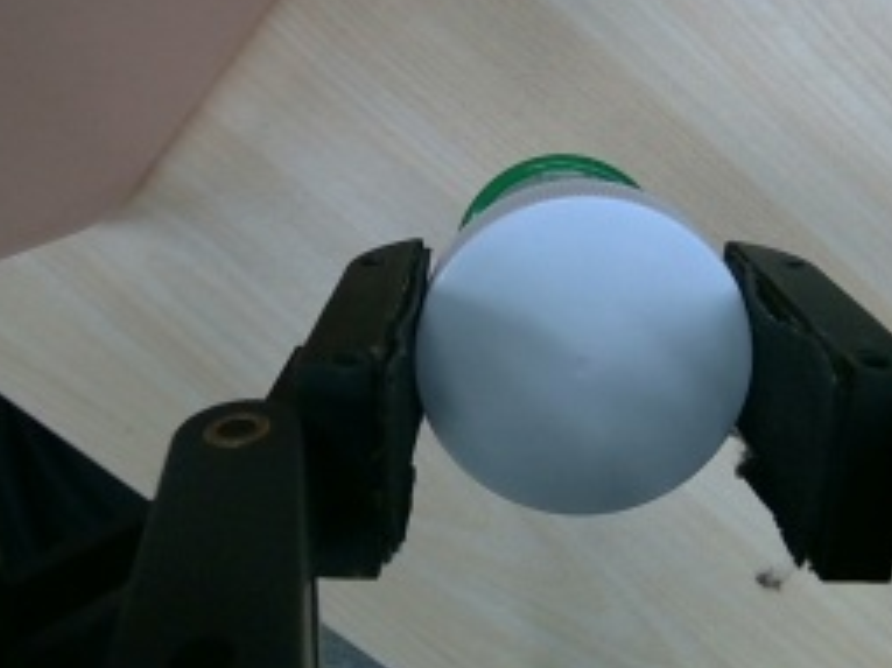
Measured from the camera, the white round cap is 8.5 cm away.
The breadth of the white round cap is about 3.9 cm.
